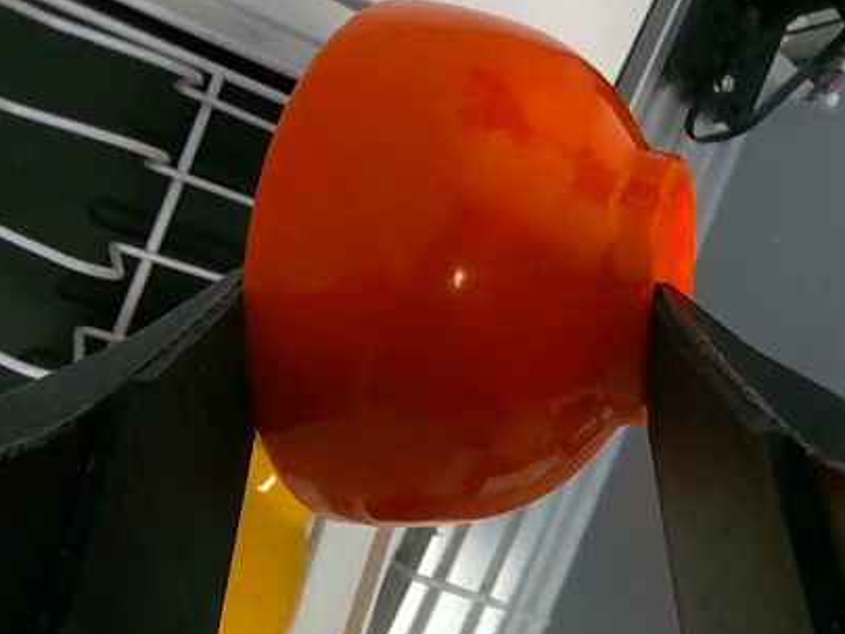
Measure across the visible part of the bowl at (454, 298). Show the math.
True size ≈ 9.2 cm
Edge pixels: (403, 524), (527, 28)
Size in pixels = sqrt((527 - 403)^2 + (524 - 28)^2) = 511 px
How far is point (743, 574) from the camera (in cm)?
8.6
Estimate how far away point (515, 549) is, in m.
0.431
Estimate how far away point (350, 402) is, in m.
0.131
